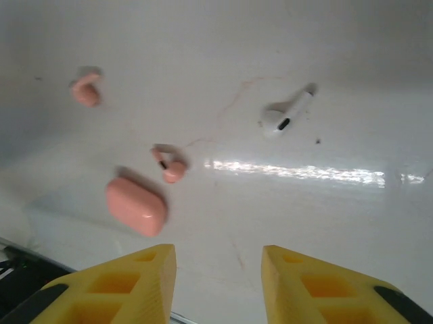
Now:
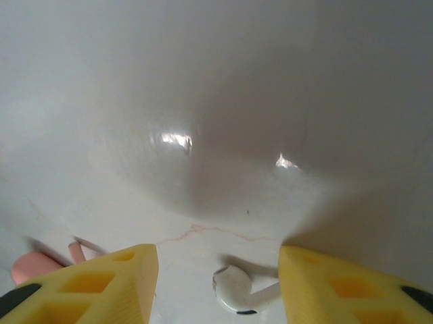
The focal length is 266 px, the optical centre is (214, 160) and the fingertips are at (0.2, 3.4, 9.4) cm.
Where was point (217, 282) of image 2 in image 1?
[262, 121]
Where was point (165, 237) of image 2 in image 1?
[223, 106]
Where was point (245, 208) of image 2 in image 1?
[275, 48]
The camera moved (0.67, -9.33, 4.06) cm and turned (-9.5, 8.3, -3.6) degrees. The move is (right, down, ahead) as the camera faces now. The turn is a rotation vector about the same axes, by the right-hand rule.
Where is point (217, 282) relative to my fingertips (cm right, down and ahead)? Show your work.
Same point in image 1: (262, 121)
Lens distortion: small
Corrected for the turn = (262, 121) rotated by (9.5, -8.3, 3.6) degrees = (228, 77)
Disparity in y = 77 - 282 = -205 px
Pixels from centre = 77 - 160 = -83 px
Depth = (focal length × move down - pixels from centre × move ahead) / disparity = (266 × (-9.33) - (-83) × 4.06) / (-205) = (-2481.78 - (-336.98)) / (-205) = -2144.8 / (-205) = 10.5 cm
Right of the camera = (x - centre x) × depth / focal length = (217 - 214) × 10.5 / 266 = 0.1 cm
Down from the camera = (y - centre y) × depth / focal length = (282 - 160) × 10.5 / 266 = 4.8 cm
Offset = (right, down, depth) - fingertips = (0.1, 4.8, 10.5) - (0.2, 3.4, 9.4) = (-0.1, 1.4, 1.1) cm
Would the fingertips close on that exact spot? maybe
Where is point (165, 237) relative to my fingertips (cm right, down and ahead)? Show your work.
Same point in image 1: (223, 106)
Lens distortion: small
Corrected for the turn = (223, 106) rotated by (9.5, -8.3, 3.6) degrees = (189, 57)
Disparity in y = 57 - 237 = -180 px
Pixels from centre = 57 - 160 = -103 px
Depth = (focal length × move down - pixels from centre × move ahead) / disparity = (266 × (-9.33) - (-103) × 4.06) / (-180) = (-2481.78 - (-418.18)) / (-180) = -2063.6 / (-180) = 11.5 cm
Right of the camera = (x - centre x) × depth / focal length = (165 - 214) × 11.5 / 266 = -2.1 cm
Down from the camera = (y - centre y) × depth / focal length = (237 - 160) × 11.5 / 266 = 3.3 cm
Offset = (right, down, depth) - fingertips = (-2.1, 3.3, 11.5) - (0.2, 3.4, 9.4) = (-2.3, -0.1, 2.1) cm
Would the fingertips close on that exact spot? no
